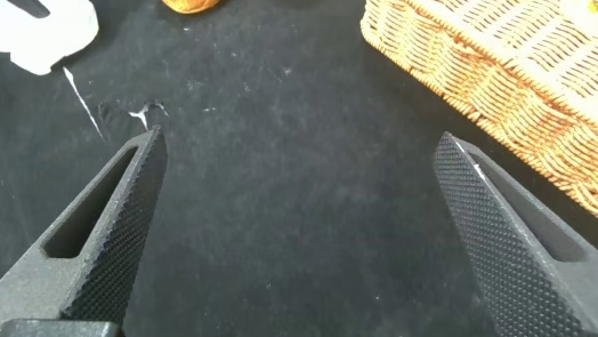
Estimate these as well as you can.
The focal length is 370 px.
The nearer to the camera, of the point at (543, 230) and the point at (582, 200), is the point at (543, 230).
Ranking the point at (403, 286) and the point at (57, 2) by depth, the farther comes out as the point at (57, 2).
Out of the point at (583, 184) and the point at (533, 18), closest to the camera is the point at (583, 184).
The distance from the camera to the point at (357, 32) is 31.9cm.
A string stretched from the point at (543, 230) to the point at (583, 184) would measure 17.2cm.
